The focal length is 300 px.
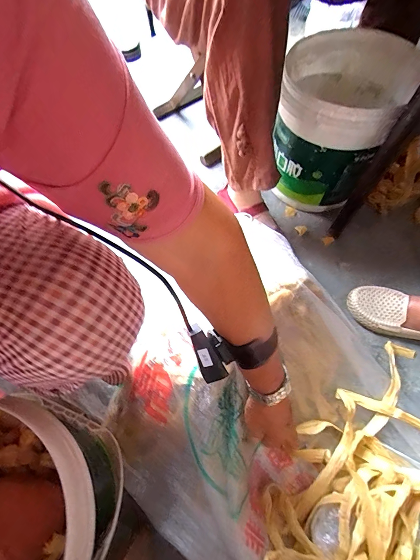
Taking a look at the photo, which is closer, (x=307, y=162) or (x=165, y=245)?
(x=165, y=245)

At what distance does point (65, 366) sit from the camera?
0.203m

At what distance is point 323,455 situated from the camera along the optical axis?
1.656 feet

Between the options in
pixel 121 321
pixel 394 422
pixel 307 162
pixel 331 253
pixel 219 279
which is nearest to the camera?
pixel 121 321

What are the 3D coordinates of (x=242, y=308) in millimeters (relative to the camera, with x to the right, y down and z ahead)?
(31, 28, 286)

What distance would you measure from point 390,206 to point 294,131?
1.104 ft

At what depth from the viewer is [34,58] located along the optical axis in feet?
0.423

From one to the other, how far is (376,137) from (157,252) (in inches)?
19.52

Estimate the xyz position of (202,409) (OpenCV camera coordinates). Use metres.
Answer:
(-0.011, 0.175, 0.389)

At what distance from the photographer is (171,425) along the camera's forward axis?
417 millimetres

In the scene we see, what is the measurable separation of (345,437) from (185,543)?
0.305 meters

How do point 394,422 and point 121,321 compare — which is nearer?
point 121,321

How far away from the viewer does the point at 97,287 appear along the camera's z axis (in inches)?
8.32

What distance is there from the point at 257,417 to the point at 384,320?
36.6cm

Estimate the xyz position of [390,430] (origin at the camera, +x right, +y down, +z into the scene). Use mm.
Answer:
(318, 267, 529)

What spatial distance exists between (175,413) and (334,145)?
555 millimetres

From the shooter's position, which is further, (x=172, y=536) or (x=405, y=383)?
(x=405, y=383)

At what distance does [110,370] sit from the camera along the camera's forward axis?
0.234m

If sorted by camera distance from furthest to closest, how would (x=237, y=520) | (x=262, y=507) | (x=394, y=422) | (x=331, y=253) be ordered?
1. (x=331, y=253)
2. (x=394, y=422)
3. (x=262, y=507)
4. (x=237, y=520)

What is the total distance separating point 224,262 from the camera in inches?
10.49

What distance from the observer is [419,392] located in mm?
579

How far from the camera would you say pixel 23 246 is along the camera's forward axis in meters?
0.221

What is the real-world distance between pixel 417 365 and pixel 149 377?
0.527 meters
